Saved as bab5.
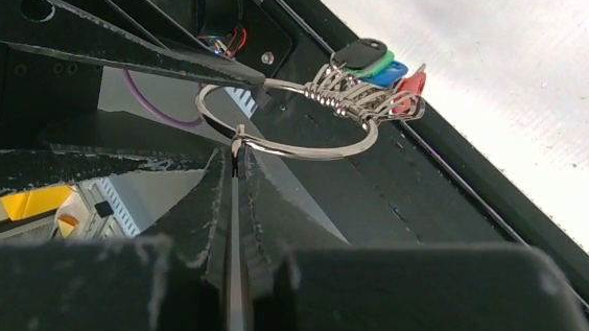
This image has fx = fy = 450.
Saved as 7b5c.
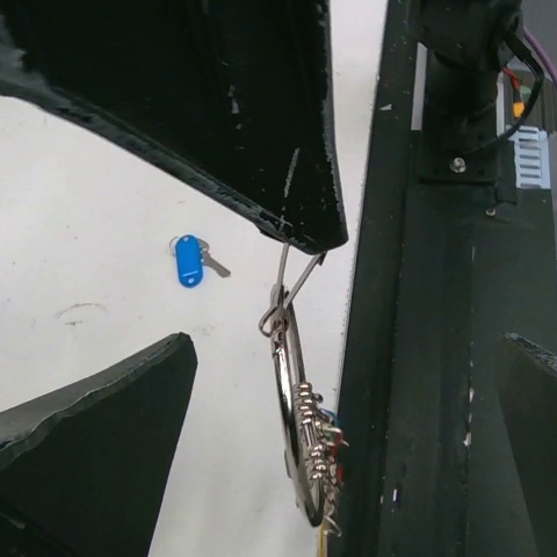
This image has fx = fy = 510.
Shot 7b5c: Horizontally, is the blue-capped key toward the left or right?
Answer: left
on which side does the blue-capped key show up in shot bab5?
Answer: right
